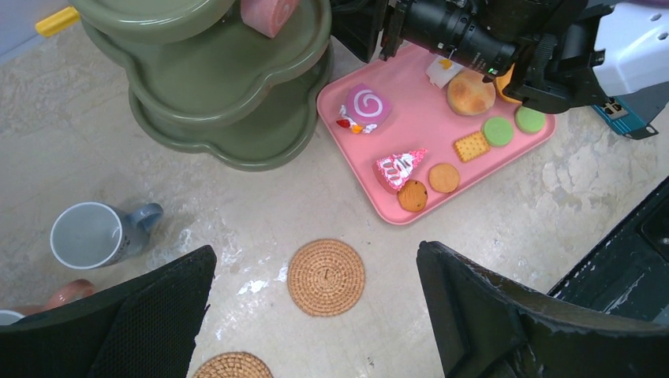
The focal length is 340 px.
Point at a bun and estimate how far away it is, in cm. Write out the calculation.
Pixel: (470, 92)
Edge pixels: (449, 81), (490, 108)
Span in the image = √((490 - 449)² + (108 - 81)²) = 49 px
True span ≈ 6.7 cm
Depth = focal length × true span / span in the image = 340 × 6.7 / 49 = 46.5 cm
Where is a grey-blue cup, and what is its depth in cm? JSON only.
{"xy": [98, 235], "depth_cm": 38.4}
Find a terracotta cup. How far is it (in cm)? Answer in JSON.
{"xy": [61, 295], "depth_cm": 33.7}
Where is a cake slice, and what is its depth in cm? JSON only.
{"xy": [398, 168], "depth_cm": 43.3}
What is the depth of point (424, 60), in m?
0.50
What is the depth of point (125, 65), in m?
0.32
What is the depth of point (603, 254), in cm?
47.7
